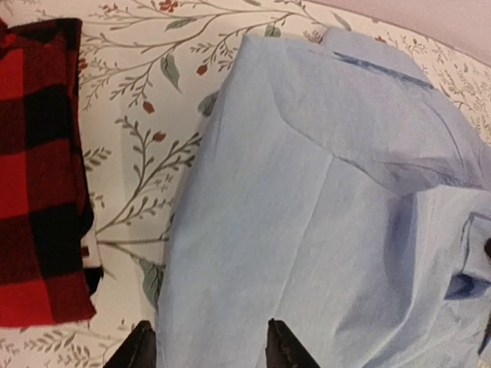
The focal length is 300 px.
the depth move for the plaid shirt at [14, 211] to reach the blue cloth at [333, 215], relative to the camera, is farther
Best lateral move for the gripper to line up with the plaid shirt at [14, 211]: left.
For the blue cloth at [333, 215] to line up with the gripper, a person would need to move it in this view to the left.
